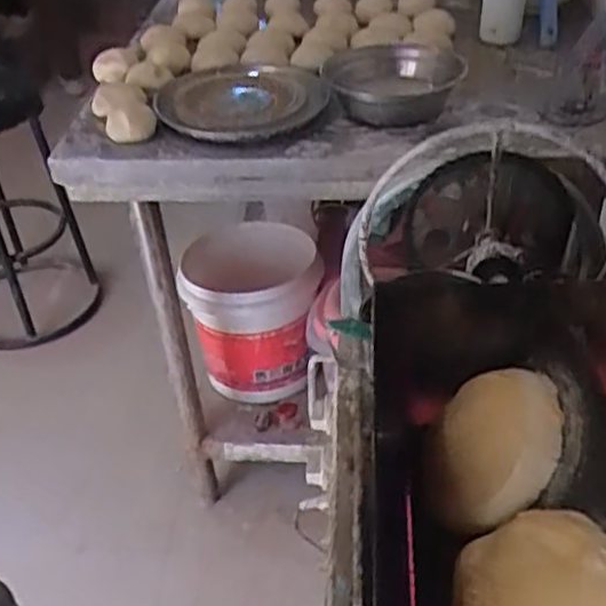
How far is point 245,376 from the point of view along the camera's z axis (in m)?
1.390

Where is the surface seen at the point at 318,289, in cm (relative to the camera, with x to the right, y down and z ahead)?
(2.7, -2.3, 135.0)

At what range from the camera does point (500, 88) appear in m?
1.074

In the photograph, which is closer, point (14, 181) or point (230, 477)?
point (230, 477)

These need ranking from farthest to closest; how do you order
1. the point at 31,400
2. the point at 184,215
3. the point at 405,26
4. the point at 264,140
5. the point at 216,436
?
the point at 31,400, the point at 184,215, the point at 216,436, the point at 405,26, the point at 264,140

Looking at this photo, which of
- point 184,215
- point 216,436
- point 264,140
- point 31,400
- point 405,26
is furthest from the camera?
point 31,400

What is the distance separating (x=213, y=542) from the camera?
4.642 feet

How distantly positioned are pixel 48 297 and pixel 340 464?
147.7 cm

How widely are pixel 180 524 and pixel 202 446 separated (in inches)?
8.14

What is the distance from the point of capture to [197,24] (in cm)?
115.9

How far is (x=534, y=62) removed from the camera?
106.4 cm

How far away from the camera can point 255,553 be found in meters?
1.382

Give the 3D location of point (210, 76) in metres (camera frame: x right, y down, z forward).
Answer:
(-0.129, -0.318, 1.096)

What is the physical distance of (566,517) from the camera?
19.37 inches

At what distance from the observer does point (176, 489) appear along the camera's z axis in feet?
4.953

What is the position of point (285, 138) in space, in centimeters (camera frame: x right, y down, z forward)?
(-2.2, -20.1, 95.3)

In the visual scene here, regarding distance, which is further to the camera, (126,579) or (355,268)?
(126,579)

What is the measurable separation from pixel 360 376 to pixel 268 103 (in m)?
0.425

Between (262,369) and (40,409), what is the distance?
0.640 metres

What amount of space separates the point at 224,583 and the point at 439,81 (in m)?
0.920

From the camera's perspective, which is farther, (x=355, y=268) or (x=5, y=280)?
(x=5, y=280)

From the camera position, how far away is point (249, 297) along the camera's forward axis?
125.4 centimetres

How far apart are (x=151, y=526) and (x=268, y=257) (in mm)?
577
